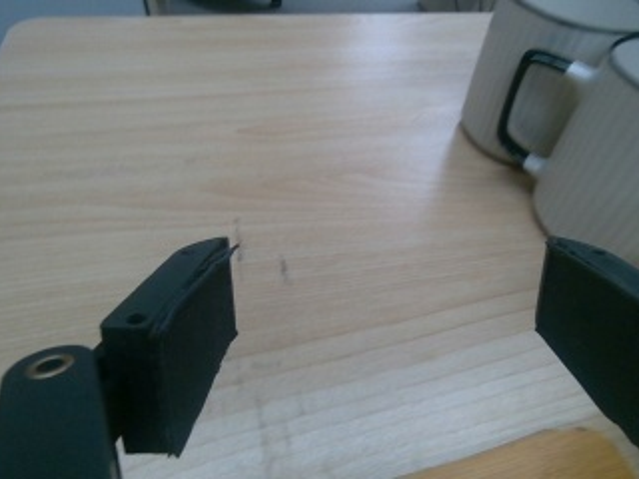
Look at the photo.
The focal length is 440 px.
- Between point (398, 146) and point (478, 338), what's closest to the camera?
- That's point (478, 338).
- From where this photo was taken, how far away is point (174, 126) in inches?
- Roughly 11.3 in from the viewpoint.
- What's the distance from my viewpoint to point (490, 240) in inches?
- It's about 9.4 in away.
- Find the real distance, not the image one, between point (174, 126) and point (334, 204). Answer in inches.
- Just about 4.8 in.
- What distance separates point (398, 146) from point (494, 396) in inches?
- Approximately 6.7 in.
